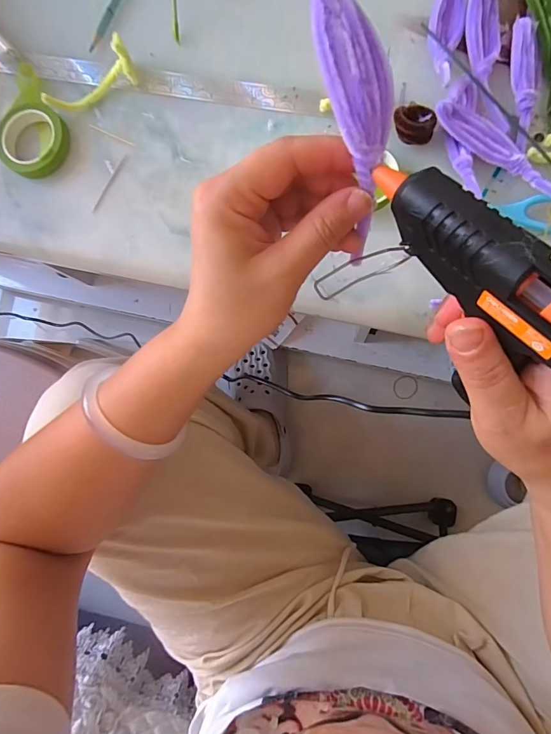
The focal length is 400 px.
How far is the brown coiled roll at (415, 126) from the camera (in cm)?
31.6
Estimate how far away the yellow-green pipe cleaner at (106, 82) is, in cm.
34.9
